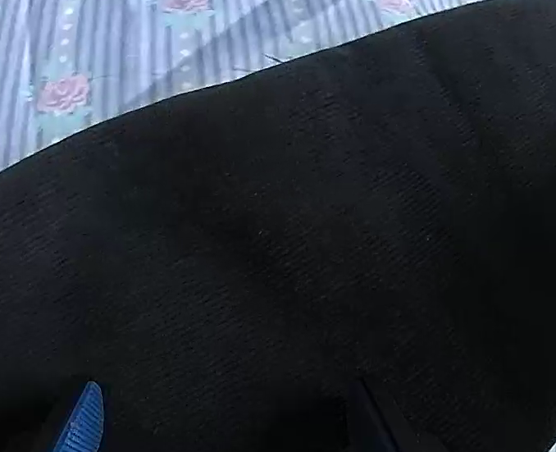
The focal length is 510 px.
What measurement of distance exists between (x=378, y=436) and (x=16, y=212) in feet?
0.369

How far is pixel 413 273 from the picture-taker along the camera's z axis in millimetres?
144

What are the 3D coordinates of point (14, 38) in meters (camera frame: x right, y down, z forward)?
(-0.115, -0.086, 0.192)

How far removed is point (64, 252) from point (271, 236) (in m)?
0.058

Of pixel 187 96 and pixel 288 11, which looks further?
pixel 288 11

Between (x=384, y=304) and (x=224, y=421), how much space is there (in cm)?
5.5

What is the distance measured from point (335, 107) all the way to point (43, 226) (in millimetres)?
97

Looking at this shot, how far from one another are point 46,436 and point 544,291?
150 millimetres

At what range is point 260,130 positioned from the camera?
0.153m

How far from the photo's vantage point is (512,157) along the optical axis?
164mm

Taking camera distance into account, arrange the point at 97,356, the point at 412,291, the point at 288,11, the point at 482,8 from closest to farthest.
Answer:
the point at 97,356, the point at 412,291, the point at 482,8, the point at 288,11

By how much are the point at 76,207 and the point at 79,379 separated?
4.8 centimetres

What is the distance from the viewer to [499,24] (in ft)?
0.629

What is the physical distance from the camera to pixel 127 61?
19.6 centimetres

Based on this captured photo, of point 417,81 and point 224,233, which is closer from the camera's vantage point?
point 224,233

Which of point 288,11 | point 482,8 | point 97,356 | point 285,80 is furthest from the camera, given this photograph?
point 288,11

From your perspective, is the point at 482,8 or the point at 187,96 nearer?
the point at 187,96

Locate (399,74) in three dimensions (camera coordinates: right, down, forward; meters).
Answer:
(0.044, -0.054, 0.172)

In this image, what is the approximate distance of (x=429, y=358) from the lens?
136 millimetres

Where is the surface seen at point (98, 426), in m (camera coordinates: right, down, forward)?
(-0.043, 0.049, 0.110)

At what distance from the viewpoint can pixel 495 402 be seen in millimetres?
135

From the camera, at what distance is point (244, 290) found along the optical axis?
0.135 metres

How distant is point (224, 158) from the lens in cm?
14.7
